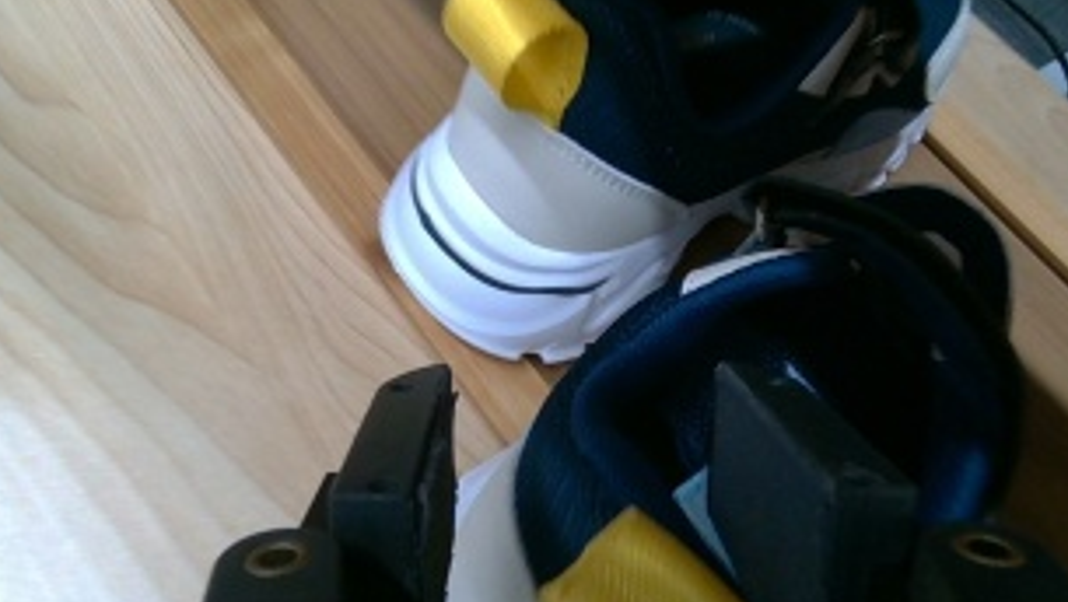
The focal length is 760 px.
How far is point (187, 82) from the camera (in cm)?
25.7
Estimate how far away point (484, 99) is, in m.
0.182
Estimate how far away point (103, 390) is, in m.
0.212
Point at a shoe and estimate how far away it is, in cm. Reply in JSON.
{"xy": [677, 75], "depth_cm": 16.4}
